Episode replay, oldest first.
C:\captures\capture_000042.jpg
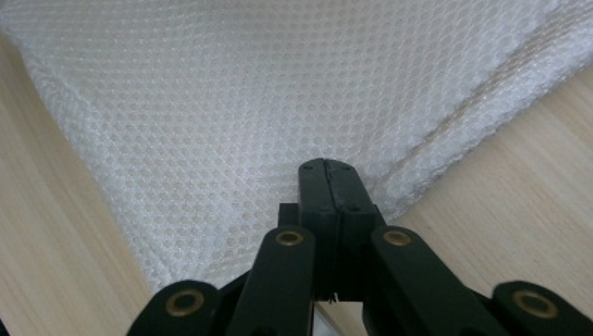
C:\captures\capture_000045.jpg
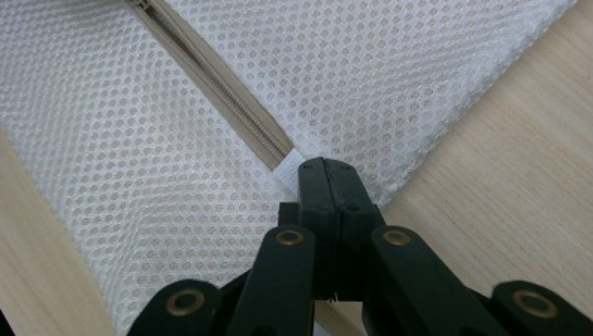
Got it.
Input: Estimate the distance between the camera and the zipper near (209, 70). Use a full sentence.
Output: In camera coordinates, the zipper near (209, 70) has a depth of 124 mm.
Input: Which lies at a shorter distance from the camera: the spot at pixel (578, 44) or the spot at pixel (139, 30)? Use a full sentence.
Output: Comparing the spot at pixel (578, 44) and the spot at pixel (139, 30), the smaller distance from the camera belongs to the spot at pixel (578, 44).
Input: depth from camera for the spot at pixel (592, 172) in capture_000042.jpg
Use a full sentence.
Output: The distance from the camera to the spot at pixel (592, 172) in capture_000042.jpg comes out to 109 mm.
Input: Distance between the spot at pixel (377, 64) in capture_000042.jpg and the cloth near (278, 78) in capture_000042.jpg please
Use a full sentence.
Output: The Euclidean distance from the spot at pixel (377, 64) in capture_000042.jpg to the cloth near (278, 78) in capture_000042.jpg measures 39 mm.
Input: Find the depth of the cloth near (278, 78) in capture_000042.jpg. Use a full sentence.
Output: The estimated depth of the cloth near (278, 78) in capture_000042.jpg from the camera is 129 mm.
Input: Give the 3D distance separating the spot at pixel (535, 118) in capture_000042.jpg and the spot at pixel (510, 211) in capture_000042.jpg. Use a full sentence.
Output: The distance from the spot at pixel (535, 118) in capture_000042.jpg to the spot at pixel (510, 211) in capture_000042.jpg is 34 mm.
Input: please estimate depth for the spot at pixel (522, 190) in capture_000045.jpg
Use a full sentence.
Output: From where the picture was taken, the spot at pixel (522, 190) in capture_000045.jpg is about 105 mm away.
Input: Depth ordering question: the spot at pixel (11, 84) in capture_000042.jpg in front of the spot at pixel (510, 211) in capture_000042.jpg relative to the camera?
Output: no
